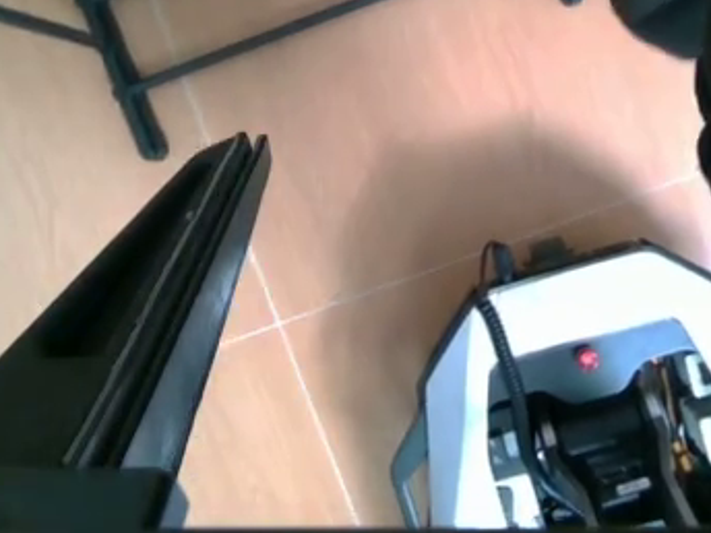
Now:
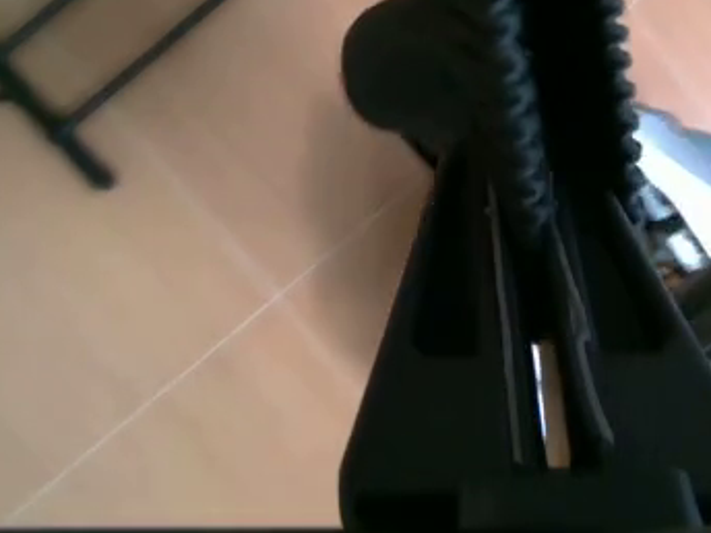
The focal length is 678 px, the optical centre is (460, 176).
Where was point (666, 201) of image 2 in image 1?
[710, 379]
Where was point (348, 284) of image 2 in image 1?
[354, 336]
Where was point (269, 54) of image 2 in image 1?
[361, 84]
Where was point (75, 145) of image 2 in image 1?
[142, 106]
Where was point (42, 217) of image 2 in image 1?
[82, 163]
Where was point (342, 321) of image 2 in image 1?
[334, 371]
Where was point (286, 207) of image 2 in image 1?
[321, 239]
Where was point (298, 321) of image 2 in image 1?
[292, 355]
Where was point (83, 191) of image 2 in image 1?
[132, 152]
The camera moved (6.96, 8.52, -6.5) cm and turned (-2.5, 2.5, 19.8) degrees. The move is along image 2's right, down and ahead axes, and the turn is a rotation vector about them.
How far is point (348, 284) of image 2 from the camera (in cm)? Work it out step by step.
In image 1: (354, 336)
Lens distortion: small
With the camera's turn undone = (354, 336) rotated by (2.5, -2.5, -19.8) degrees = (381, 338)
Disparity in y = 338 − 284 = 54 px
Pixels from centre = 338 − 176 = 162 px
Depth = (focal length × move down − pixels from centre × move ahead) / disparity = (678 × 8.52 − 162 × (-6.5)) / 54 = (5776.56 − (-1053)) / 54 = 6829.56 / 54 = 126.5 cm
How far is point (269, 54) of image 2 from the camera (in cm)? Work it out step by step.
In image 1: (361, 84)
Lens distortion: small
With the camera's turn undone = (361, 84) rotated by (2.5, -2.5, -19.8) degrees = (300, 98)
Disparity in y = 98 − 54 = 44 px
Pixels from centre = 98 − 176 = -78 px
Depth = (focal length × move down − pixels from centre × move ahead) / disparity = (678 × 8.52 − (-78) × (-6.5)) / 44 = (5776.56 − 507) / 44 = 5269.56 / 44 = 119.8 cm
